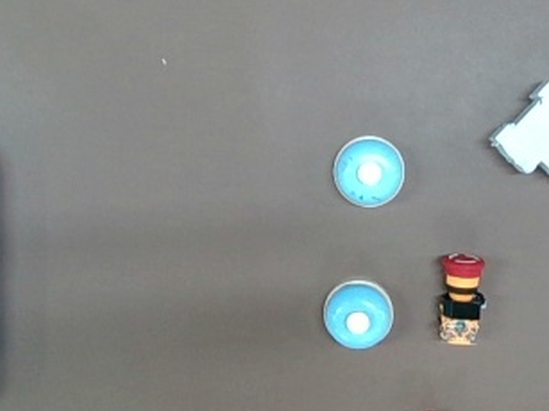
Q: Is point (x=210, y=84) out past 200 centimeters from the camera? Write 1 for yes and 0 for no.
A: 0
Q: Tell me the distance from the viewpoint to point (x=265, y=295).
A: Along the camera's viewing axis, point (x=265, y=295) is 65.0 centimeters out.
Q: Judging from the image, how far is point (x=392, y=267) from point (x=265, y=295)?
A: The distance separating point (x=392, y=267) and point (x=265, y=295) is roughly 12.1 centimeters.
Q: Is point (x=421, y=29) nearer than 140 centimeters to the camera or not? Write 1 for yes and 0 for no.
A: 1
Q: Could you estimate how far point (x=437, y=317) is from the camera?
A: In this image, the depth of point (x=437, y=317) is roughly 62.9 centimeters.
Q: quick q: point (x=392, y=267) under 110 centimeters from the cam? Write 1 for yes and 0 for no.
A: 1
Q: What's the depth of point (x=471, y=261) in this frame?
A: Measured from the camera, point (x=471, y=261) is 59.2 centimeters away.
